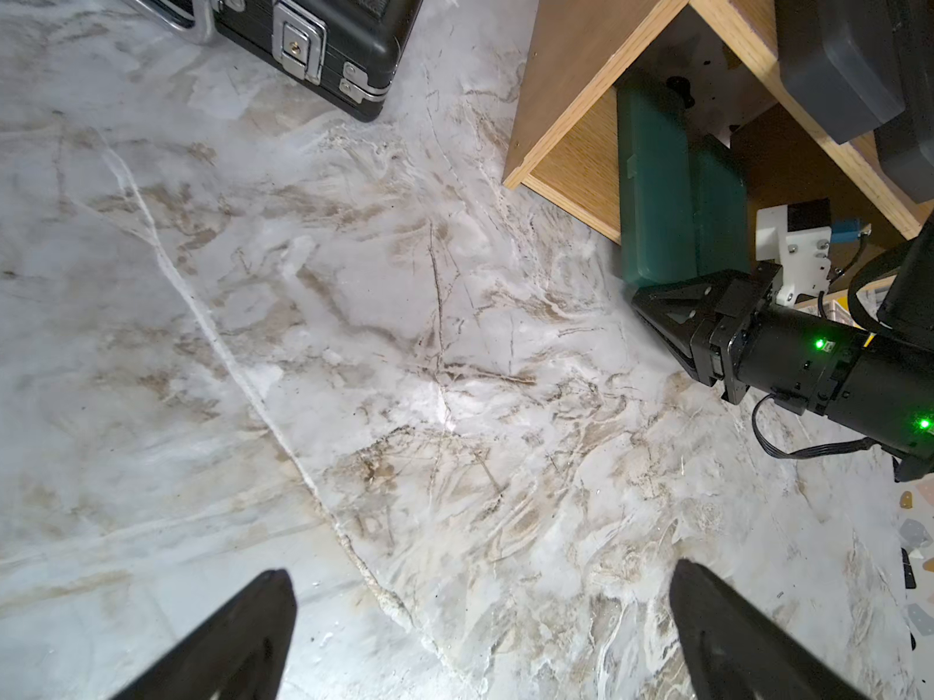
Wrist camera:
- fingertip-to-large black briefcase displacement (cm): left 8.4, up 13.9, forward 21.6
